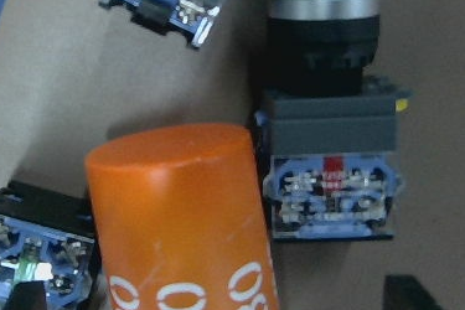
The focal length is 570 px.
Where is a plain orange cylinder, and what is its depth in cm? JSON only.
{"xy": [175, 190], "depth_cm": 13.4}
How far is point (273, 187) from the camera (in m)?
0.152
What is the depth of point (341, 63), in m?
0.146
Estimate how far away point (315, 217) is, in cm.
15.2
